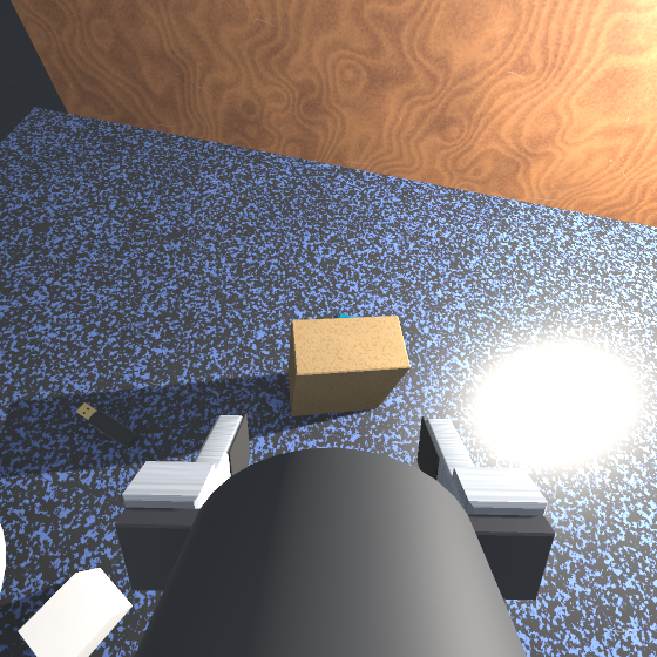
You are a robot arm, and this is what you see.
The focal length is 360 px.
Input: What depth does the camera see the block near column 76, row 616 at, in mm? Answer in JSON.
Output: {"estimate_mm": 190}
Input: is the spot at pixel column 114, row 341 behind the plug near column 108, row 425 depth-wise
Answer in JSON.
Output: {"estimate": true}
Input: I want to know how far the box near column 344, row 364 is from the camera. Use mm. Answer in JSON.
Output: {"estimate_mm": 215}
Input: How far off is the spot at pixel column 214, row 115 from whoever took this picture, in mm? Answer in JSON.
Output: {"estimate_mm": 470}
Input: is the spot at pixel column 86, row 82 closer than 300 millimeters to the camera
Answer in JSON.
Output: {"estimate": false}
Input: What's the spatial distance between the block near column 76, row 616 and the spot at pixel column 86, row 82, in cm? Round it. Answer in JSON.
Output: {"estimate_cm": 56}
